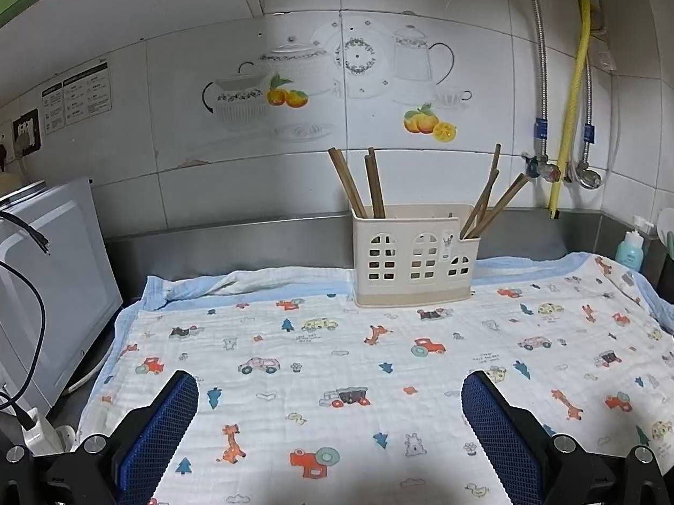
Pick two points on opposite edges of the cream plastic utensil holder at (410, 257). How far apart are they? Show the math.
Real span: about 15.4 cm
Edge pixels: (415, 205), (419, 304)
Span in the image = sqrt((419 - 415)^2 + (304 - 205)^2) = 99 px
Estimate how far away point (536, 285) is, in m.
0.53
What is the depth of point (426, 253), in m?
0.46
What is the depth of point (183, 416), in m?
0.10
